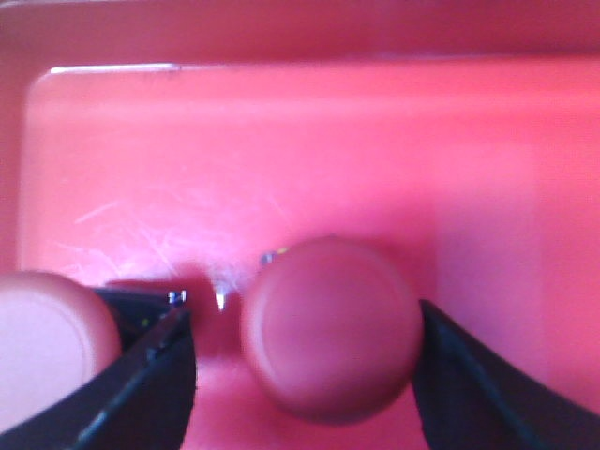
### what depth is the spot at (573, 237) at
Roughly is fine.
18 centimeters.

### what depth is the spot at (523, 431) at
Roughly is fine.
6 centimeters.

### what depth is the spot at (530, 300) at
Roughly is fine.
17 centimeters.

